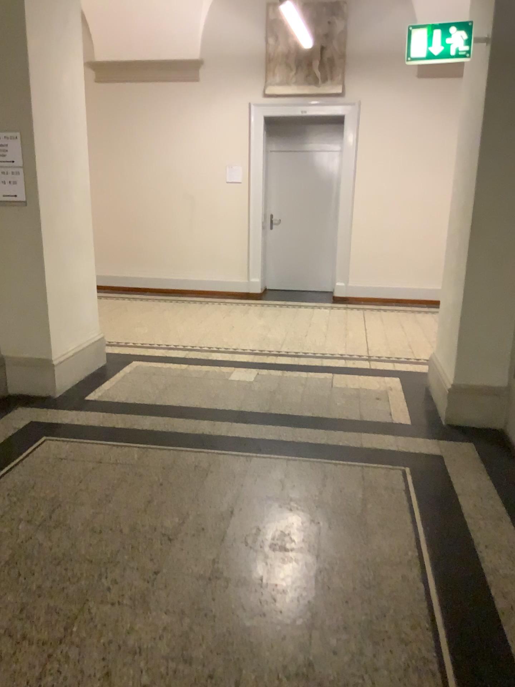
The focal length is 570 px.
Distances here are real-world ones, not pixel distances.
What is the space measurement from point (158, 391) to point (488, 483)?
228 centimetres

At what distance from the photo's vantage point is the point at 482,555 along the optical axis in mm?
2301

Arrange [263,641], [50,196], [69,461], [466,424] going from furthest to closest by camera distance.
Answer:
1. [50,196]
2. [466,424]
3. [69,461]
4. [263,641]

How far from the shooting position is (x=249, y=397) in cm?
406

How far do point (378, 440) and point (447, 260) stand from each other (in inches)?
47.9

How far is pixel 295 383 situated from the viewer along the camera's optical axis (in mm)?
4344

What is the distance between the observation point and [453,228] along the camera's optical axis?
3.53 meters

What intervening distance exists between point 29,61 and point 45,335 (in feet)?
5.71

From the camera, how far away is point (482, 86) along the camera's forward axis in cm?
315

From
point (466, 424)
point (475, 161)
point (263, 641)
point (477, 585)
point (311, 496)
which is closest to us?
point (263, 641)

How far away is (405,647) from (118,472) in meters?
1.65

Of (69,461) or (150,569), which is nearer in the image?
(150,569)

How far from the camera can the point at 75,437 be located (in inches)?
132

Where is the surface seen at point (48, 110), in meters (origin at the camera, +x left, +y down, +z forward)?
(1.36, -1.48, 3.73)

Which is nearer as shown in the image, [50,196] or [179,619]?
[179,619]

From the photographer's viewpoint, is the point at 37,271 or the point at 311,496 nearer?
the point at 311,496

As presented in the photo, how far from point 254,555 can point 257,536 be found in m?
0.13

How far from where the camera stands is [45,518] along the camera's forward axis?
2.53m

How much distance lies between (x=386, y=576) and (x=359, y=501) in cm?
54

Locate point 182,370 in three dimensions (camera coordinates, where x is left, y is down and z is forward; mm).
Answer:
(597, 277, 4594)

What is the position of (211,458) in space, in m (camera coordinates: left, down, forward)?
(0.24, 0.67, 3.11)

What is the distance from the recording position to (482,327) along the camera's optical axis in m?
3.46

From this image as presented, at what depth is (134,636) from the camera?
6.12ft
